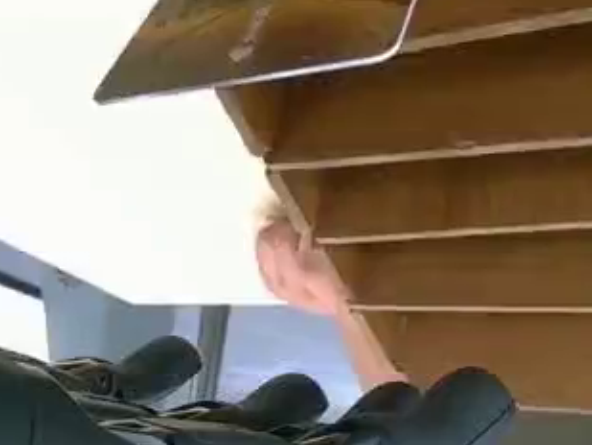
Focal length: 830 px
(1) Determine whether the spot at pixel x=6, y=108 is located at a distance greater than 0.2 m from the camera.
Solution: Yes
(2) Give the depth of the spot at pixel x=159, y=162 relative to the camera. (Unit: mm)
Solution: 454 mm
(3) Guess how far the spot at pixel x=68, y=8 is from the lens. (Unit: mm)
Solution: 320 mm
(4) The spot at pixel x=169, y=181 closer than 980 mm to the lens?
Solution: Yes
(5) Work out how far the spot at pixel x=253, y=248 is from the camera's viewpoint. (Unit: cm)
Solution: 56.8 cm
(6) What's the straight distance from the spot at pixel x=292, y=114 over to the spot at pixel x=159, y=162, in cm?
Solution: 27.7 cm
